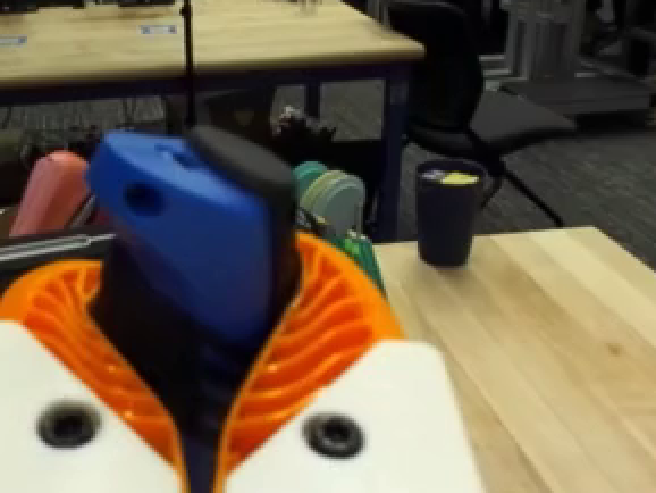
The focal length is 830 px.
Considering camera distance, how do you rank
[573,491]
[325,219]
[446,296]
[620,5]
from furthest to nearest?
[620,5] > [325,219] > [446,296] > [573,491]

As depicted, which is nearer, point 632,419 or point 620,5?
point 632,419

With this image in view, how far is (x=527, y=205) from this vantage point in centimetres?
305.4

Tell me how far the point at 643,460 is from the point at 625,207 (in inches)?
99.99

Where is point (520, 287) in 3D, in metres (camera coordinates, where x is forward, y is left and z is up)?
(0.917, -0.195, -0.041)

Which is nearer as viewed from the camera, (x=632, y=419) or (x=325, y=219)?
(x=632, y=419)

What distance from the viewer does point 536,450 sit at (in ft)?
2.257

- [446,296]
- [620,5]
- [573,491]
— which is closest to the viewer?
[573,491]

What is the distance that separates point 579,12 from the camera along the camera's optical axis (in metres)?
3.962

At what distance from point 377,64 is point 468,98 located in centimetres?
36.4

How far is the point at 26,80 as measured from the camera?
2013 mm

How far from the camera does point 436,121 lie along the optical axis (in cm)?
258.2

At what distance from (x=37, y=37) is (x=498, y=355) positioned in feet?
6.643

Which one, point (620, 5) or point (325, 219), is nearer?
point (325, 219)

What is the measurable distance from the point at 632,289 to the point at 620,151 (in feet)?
9.252

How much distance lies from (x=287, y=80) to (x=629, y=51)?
2569 millimetres

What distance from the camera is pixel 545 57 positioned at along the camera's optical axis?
13.212 ft

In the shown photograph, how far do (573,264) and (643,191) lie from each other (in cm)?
241.2

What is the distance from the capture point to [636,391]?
76.5cm

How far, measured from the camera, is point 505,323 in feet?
2.804

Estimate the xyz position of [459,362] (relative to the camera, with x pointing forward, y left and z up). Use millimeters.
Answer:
(790, -115, -103)

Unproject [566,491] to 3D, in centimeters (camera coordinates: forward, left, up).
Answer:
(64.9, -16.7, -17.5)

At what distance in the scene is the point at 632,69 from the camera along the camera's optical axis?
422.1 cm
